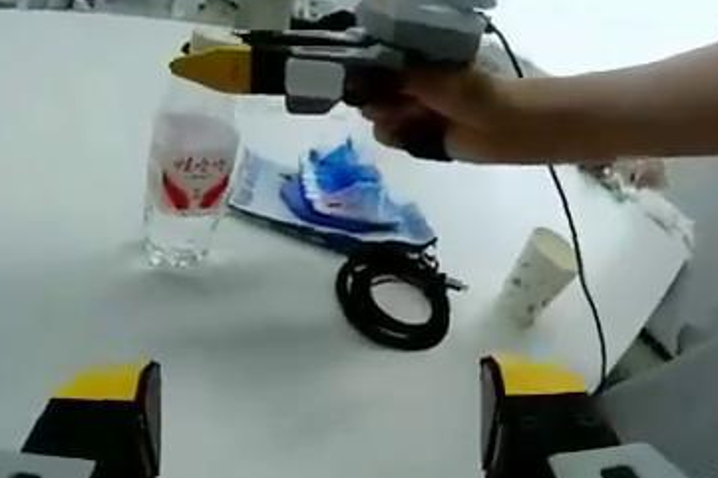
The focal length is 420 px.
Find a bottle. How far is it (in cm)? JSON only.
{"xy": [193, 132], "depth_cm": 24.9}
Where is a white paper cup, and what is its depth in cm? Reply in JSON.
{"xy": [541, 271], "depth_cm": 34.8}
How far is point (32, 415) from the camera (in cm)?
17.3
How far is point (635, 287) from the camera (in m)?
0.528
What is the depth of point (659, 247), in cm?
75.1
